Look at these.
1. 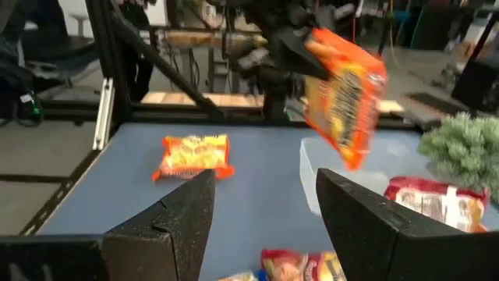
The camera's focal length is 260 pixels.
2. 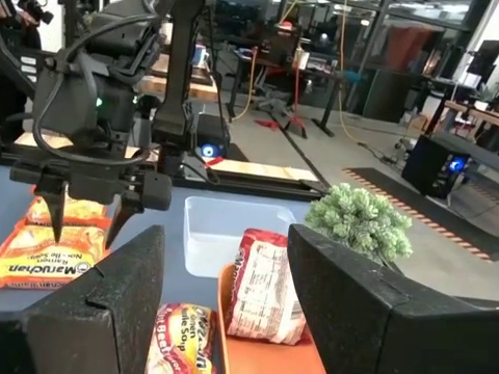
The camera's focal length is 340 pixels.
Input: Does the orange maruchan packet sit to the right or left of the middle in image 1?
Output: Right
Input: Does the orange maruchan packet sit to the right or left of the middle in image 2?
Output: Left
